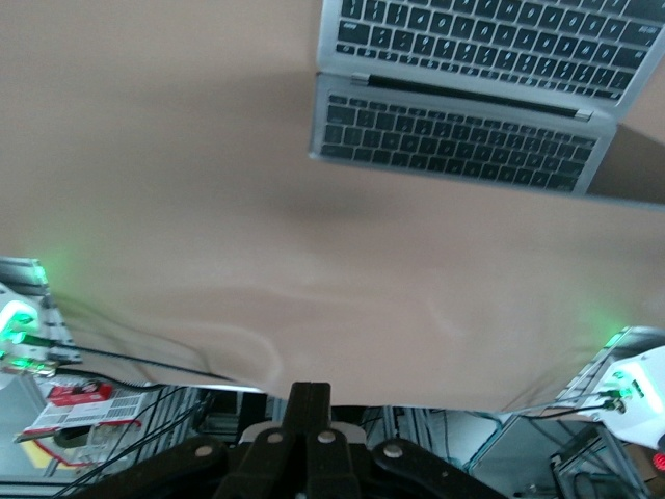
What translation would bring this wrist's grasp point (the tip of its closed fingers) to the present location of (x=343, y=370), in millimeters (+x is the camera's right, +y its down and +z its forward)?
(23, 128, 495)

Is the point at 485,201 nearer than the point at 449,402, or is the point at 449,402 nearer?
the point at 485,201

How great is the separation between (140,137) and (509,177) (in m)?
0.38

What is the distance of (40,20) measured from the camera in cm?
33.2

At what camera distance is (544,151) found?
41.2 centimetres

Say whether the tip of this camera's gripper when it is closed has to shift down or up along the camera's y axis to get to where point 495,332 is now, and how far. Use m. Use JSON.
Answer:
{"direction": "down", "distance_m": 0.056}

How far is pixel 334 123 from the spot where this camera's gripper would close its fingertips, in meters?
0.30

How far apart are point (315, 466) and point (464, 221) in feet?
1.36

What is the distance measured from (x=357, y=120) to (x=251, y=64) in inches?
4.27

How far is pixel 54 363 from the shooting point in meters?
0.61

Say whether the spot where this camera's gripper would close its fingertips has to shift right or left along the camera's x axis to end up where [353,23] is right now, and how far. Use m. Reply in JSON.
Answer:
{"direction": "right", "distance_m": 0.025}

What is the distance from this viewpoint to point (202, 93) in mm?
372

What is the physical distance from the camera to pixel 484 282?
53.8 centimetres

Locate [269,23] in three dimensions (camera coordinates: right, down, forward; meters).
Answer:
(-0.056, -0.194, 0.337)

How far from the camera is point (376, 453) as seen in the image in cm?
10.9

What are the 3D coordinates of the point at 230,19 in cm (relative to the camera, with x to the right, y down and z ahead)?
(-8.8, -19.6, 33.4)

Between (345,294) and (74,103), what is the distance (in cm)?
36.7

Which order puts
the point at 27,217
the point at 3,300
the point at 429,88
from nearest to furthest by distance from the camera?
the point at 429,88
the point at 27,217
the point at 3,300

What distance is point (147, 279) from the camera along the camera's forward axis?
0.52 metres

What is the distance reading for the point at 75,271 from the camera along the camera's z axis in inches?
20.06

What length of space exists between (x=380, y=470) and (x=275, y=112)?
0.35 metres

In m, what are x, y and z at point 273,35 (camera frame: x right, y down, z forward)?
(-0.053, -0.187, 0.343)

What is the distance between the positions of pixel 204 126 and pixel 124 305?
299mm

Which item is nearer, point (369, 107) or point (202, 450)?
point (202, 450)

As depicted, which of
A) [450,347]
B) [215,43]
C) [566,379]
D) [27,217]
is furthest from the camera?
[566,379]

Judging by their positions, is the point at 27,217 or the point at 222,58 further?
the point at 27,217

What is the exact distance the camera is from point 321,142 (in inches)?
15.96
